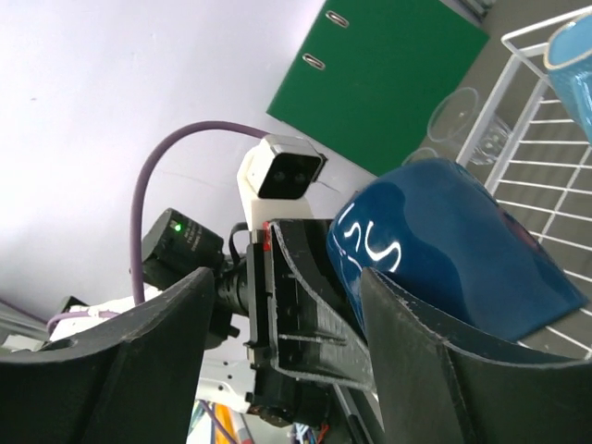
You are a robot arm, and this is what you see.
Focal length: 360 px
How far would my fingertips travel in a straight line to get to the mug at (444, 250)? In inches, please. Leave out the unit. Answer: 2.5
